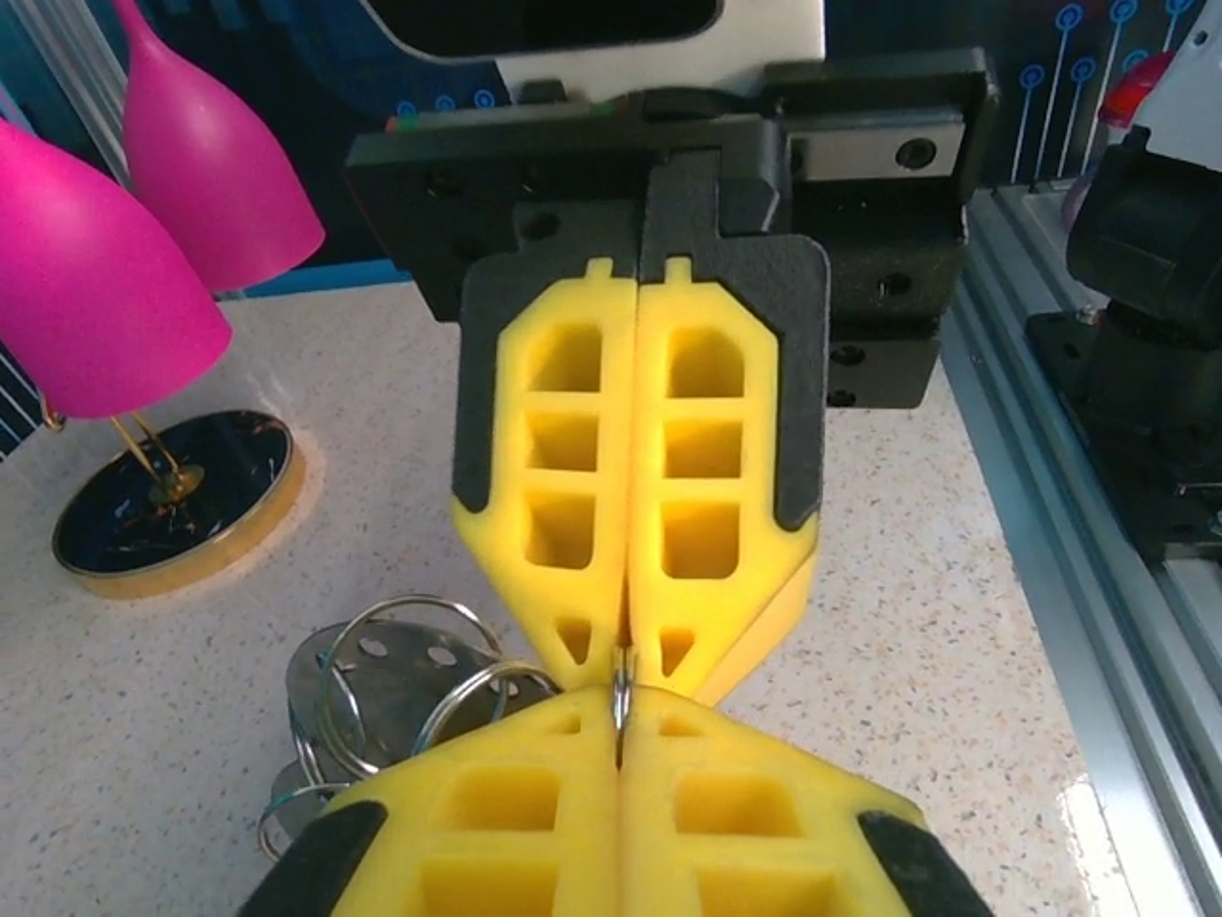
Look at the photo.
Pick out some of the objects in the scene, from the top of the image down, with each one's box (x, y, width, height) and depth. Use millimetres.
1. pink lamp: [113, 0, 212, 290]; 368 mm
2. pink lamp: [0, 120, 302, 478]; 299 mm

